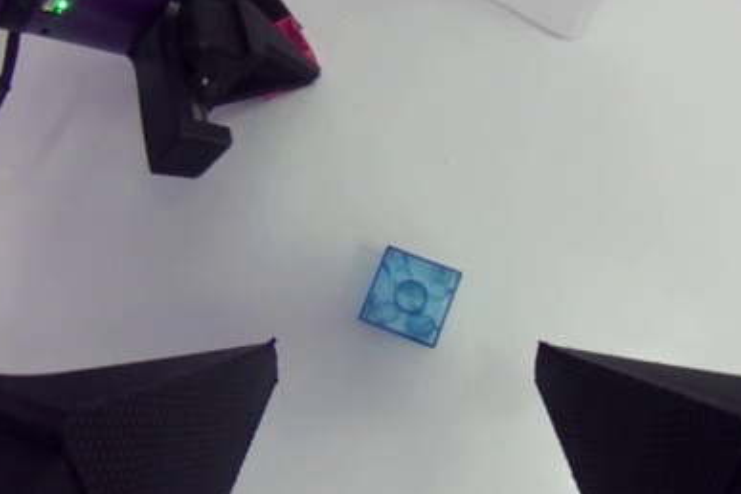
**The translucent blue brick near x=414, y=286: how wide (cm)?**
3.1 cm

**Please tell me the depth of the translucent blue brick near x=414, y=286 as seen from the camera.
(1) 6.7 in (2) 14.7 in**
(1)

